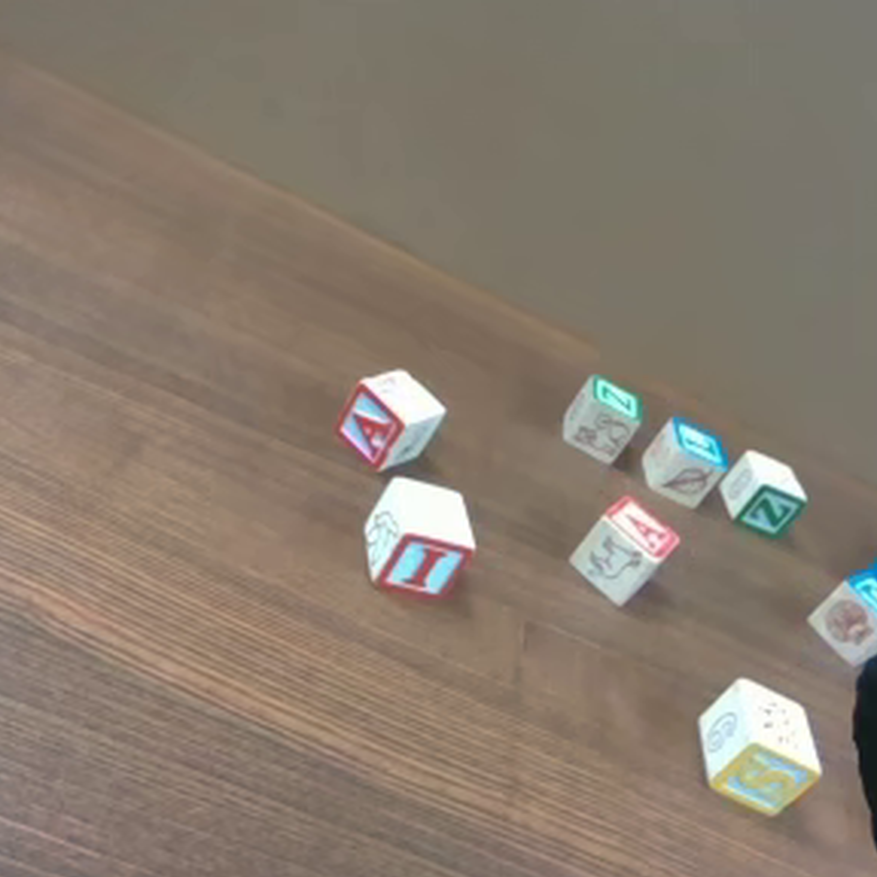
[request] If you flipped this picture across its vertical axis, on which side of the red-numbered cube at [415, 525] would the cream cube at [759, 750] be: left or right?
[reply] left
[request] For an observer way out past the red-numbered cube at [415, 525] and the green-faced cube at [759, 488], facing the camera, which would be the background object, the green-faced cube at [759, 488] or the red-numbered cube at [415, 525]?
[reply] the red-numbered cube
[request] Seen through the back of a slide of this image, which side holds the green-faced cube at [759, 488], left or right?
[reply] left
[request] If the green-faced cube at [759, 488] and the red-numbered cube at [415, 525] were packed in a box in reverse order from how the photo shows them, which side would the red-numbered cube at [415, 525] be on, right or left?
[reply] right
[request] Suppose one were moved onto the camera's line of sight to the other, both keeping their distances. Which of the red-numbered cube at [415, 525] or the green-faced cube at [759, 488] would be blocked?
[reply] the green-faced cube
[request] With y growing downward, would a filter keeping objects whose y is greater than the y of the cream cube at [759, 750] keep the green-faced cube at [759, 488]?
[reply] no
